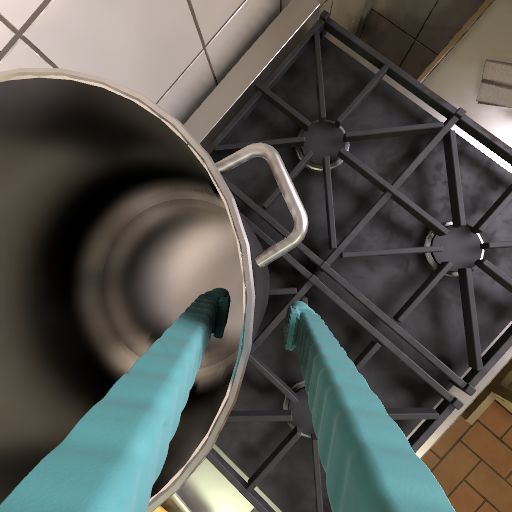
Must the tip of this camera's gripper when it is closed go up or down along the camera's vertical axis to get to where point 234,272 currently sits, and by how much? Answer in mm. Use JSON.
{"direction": "up", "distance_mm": 38}

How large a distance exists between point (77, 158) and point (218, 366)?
1.130 ft

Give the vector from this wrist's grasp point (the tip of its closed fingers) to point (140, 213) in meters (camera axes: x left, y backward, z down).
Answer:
(0.213, -0.200, -0.145)

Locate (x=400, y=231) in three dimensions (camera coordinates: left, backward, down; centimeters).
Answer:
(-26.6, -49.8, -4.5)

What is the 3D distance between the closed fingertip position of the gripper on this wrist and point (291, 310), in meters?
0.046

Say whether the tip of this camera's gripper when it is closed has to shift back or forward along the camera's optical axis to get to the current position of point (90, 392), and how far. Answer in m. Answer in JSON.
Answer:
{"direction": "forward", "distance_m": 0.050}

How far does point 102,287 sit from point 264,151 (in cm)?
43.6

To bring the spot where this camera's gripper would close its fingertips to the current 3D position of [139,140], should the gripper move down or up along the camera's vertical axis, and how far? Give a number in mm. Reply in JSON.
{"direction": "up", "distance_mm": 181}

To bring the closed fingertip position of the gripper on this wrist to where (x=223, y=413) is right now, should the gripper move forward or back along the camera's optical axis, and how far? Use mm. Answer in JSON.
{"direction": "back", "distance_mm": 138}

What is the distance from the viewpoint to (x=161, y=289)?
1.583 ft

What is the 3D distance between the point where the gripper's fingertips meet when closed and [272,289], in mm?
178

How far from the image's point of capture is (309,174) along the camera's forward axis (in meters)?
0.520

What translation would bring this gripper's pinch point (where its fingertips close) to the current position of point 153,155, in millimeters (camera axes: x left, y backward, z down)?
(116, -7, -179)

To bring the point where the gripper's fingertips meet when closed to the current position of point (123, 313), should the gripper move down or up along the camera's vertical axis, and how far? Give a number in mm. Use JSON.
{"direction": "down", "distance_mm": 36}

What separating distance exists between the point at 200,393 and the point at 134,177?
0.981 feet

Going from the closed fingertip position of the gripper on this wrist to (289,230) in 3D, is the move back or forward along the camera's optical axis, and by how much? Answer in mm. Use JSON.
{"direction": "forward", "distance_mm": 222}

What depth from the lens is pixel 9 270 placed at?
1.065 ft

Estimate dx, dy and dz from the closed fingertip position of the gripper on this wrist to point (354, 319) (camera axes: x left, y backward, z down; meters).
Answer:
(-0.167, -0.165, 0.041)

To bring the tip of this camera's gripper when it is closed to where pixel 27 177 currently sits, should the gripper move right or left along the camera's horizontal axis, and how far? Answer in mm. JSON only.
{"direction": "left", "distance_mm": 245}

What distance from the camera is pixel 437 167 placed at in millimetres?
499
